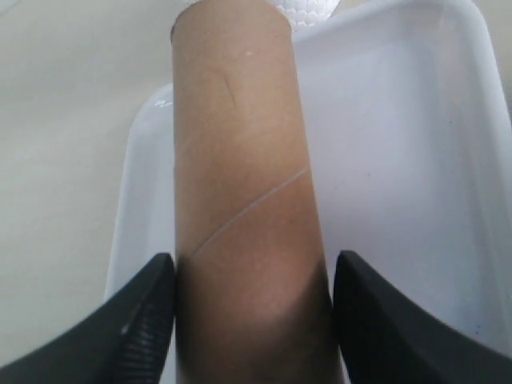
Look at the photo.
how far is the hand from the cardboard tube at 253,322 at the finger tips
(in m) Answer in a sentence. The gap between the jaw tips and the cardboard tube at 253,322 is about 0.032 m.
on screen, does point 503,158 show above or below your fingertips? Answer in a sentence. Point 503,158 appears above the fingertips in the photo.
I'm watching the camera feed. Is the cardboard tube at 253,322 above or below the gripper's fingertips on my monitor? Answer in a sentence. The cardboard tube at 253,322 appears below the gripper's fingertips in the shot.
